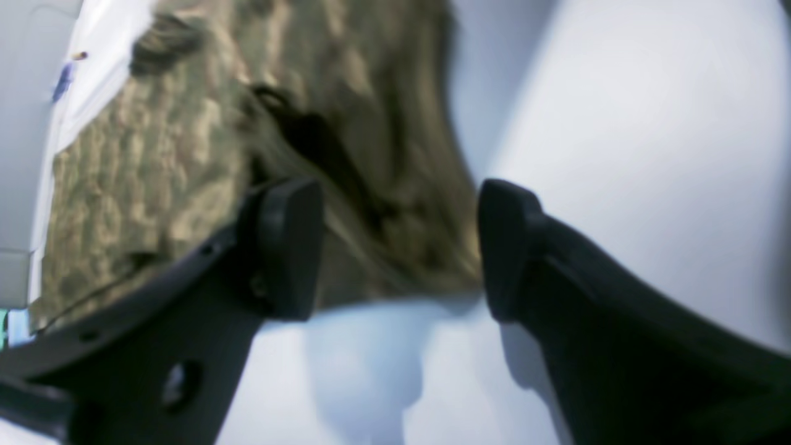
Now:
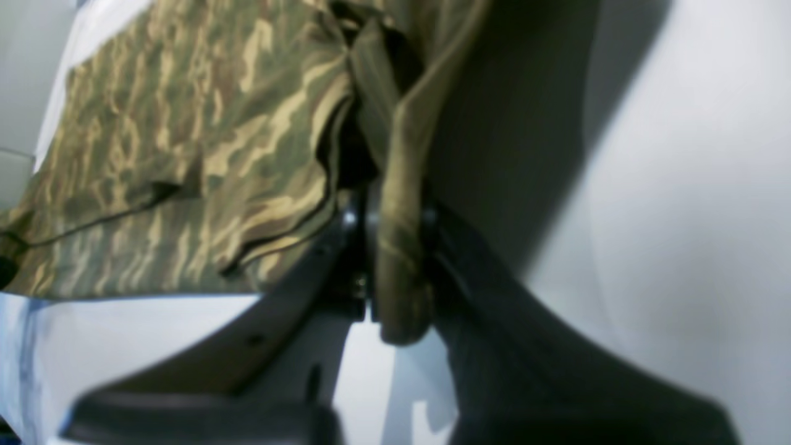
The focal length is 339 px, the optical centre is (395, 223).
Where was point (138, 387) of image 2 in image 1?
on the gripper
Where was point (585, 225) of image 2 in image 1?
[465, 344]
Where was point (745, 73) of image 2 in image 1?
[573, 208]
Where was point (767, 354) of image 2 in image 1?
out of view
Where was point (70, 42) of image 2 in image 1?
[56, 141]
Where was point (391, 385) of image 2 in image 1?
out of view
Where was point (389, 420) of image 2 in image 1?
out of view
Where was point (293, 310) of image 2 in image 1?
on the gripper
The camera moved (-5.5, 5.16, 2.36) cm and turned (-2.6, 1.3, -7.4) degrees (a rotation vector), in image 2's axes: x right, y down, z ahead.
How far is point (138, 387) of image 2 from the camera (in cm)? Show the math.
In image 1: it moves with the camera, so can't triangulate
Depth ~ 4.8 cm
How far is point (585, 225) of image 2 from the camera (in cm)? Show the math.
In image 1: (465, 344)
Lens distortion: small
With the camera's turn undone = (465, 344) rotated by (2.6, -1.3, 7.4) degrees = (441, 334)
Shift in x = 441 - 585 = -144 px
Pixels from centre = 441 - 395 = 46 px
Depth = (focal length * move right - pixels from centre * move ahead) / shift = (339 * (-5.5) - 46 * 2.36) / (-144) = (-1864.5 - 108.56) / (-144) = -1973.06 / (-144) = 13.7 cm
